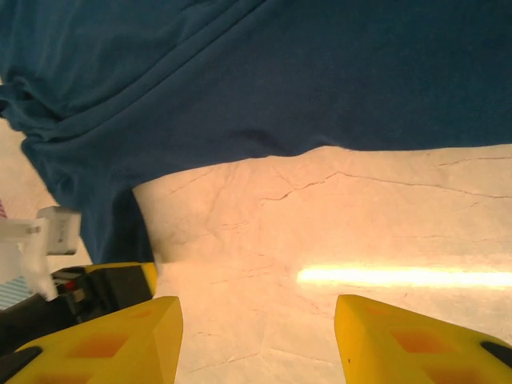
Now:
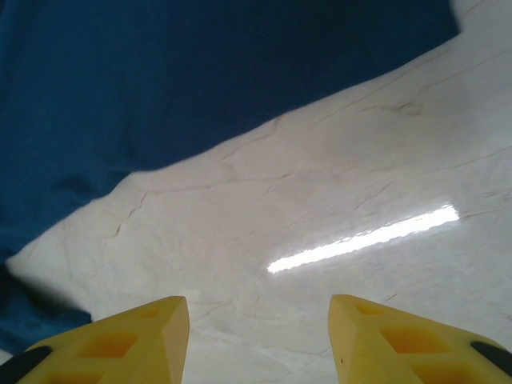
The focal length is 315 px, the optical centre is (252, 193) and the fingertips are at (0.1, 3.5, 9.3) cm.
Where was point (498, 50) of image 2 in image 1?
out of view
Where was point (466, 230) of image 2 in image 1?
out of view
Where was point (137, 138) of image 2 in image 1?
[357, 121]
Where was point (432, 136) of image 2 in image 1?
out of view
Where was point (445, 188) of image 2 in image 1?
out of view
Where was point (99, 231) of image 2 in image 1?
[263, 191]
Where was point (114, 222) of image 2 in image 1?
[286, 187]
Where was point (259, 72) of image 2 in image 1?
out of view
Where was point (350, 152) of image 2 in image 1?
out of view
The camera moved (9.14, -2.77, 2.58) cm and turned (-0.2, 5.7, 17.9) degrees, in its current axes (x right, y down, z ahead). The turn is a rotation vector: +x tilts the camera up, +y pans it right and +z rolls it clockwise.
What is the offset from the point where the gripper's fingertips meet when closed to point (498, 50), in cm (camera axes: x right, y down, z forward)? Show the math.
In image 1: out of view, so can't triangulate
Depth ≈ 9.9 cm
Right of the camera = (x − centre x) × depth / focal length = (498 − 252) × 9.9 / 315 = 7.7 cm
Down from the camera = (y − centre y) × depth / focal length = (50 − 193) × 9.9 / 315 = -4.5 cm
Offset = (right, down, depth) − fingertips = (7.7, -4.5, 9.9) − (0.1, 3.5, 9.3) = (7.6, -8.0, 0.6) cm
Between the fingers? no
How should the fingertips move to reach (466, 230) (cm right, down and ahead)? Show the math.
In image 1: out of view, so can't triangulate
Depth ≈ 12.6 cm
Right of the camera = (x − centre x) × depth / focal length = (466 − 252) × 12.6 / 315 = 8.6 cm
Down from the camera = (y − centre y) × depth / focal length = (230 − 193) × 12.6 / 315 = 1.5 cm
Offset = (right, down, depth) − fingertips = (8.6, 1.5, 12.6) − (0.1, 3.5, 9.3) = (8.5, -2.0, 3.3) cm
Between the fingers? no
